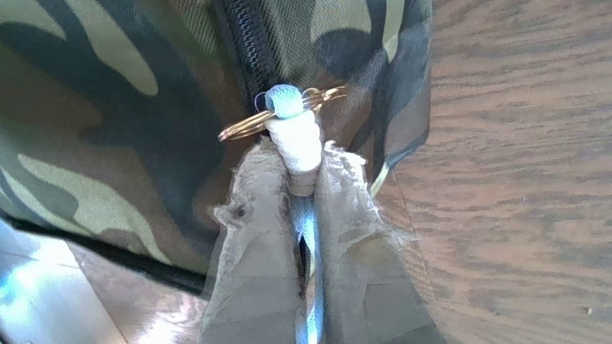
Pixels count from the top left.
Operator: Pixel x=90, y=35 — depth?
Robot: 7.1 in.
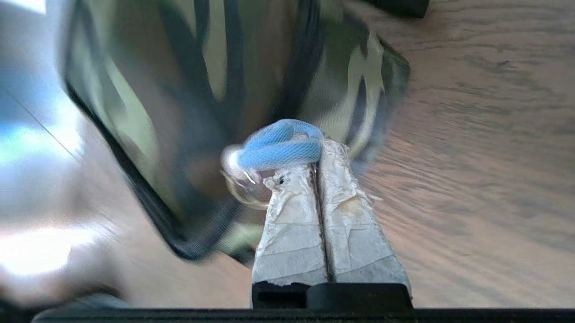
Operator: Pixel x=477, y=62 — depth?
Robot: 9.9 in.
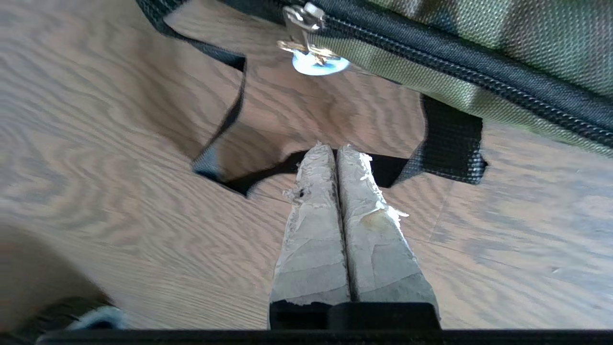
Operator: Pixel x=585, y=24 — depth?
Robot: 2.9 in.
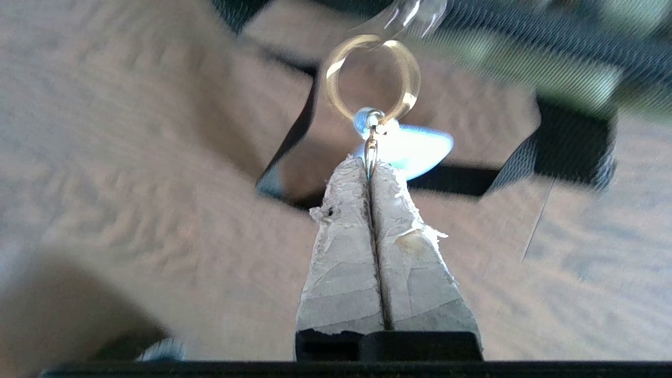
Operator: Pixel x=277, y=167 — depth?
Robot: 12.0 in.
